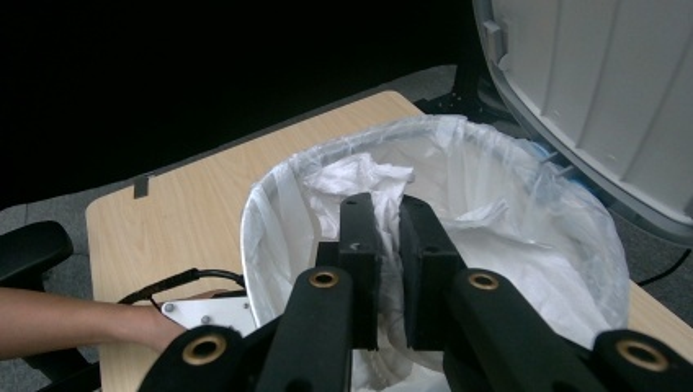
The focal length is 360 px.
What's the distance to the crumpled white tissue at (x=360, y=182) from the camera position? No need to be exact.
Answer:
11 cm
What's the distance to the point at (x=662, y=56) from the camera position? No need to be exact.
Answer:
14 cm
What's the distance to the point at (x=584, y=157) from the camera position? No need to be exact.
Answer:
21 cm
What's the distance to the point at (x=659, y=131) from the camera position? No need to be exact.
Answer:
16 cm
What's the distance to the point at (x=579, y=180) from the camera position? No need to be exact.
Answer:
22 cm
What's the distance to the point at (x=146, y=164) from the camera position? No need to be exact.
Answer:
131 cm
